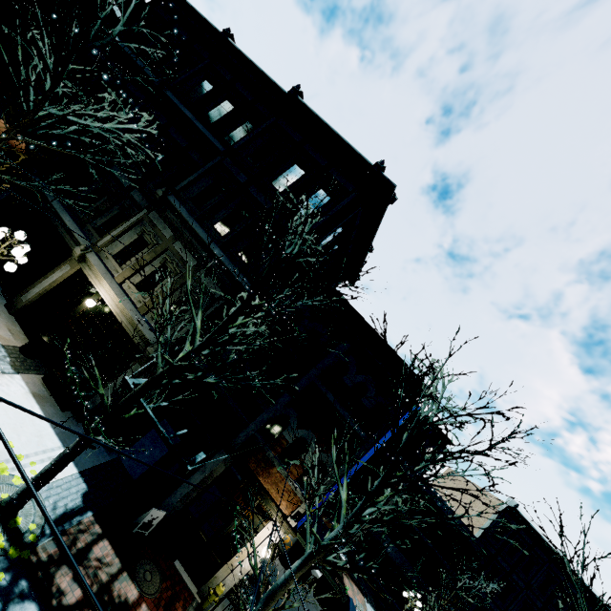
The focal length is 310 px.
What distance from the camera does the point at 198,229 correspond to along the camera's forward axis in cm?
1184

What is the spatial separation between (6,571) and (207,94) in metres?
17.0

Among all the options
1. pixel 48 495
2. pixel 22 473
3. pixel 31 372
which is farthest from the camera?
pixel 31 372

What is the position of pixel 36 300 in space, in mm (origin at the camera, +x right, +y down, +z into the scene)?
(-10274, -201, 11680)

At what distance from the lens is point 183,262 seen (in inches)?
462

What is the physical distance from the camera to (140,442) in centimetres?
1254

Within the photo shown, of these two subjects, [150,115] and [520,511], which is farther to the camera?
[520,511]

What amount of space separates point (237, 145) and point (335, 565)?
570 inches

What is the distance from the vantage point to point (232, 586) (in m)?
9.72

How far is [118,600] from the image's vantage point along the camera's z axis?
742cm

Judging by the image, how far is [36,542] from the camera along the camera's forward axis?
6793mm

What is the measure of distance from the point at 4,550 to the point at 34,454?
256cm

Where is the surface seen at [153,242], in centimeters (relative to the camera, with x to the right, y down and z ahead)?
(-600, -247, 1205)

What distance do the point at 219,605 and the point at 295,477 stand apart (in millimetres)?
4685

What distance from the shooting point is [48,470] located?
22.0 feet

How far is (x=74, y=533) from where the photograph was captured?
7.70 metres

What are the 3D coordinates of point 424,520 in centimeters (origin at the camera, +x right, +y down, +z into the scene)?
(239, 433, 614)

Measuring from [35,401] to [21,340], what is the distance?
283 cm

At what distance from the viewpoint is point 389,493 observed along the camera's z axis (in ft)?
26.7

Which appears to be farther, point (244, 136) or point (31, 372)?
point (244, 136)

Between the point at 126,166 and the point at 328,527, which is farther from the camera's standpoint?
the point at 126,166

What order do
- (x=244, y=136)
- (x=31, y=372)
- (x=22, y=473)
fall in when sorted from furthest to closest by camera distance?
(x=244, y=136), (x=31, y=372), (x=22, y=473)

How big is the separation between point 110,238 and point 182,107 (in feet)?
22.4
